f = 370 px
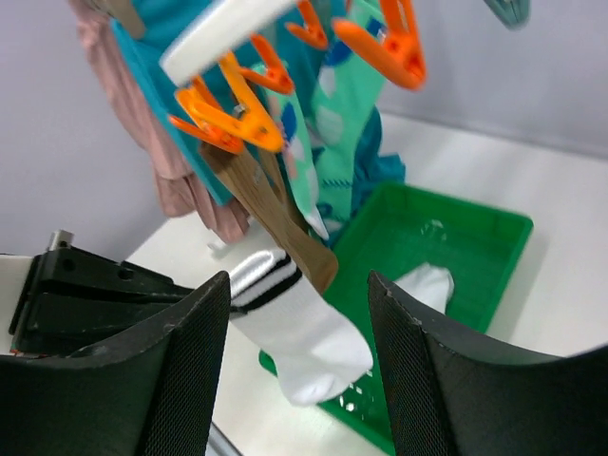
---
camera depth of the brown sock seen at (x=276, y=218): 15.9 in
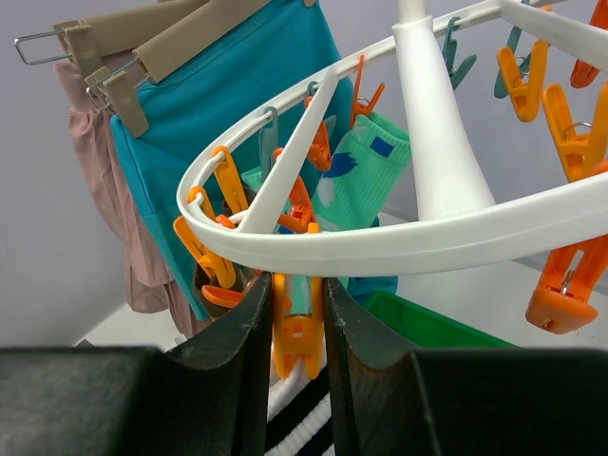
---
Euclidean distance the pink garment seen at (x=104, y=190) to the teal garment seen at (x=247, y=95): 6.7 in
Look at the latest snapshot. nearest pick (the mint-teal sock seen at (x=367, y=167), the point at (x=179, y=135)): The point at (x=179, y=135)
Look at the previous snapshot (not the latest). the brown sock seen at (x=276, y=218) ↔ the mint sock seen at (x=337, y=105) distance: 7.5 in
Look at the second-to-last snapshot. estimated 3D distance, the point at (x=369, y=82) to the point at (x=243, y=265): 13.3 in
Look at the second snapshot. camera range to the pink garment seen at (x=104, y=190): 13.6 in
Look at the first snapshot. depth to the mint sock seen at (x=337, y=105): 19.3 in
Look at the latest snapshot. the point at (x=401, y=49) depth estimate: 8.5 in
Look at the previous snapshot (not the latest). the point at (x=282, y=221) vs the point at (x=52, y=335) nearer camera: The point at (x=52, y=335)
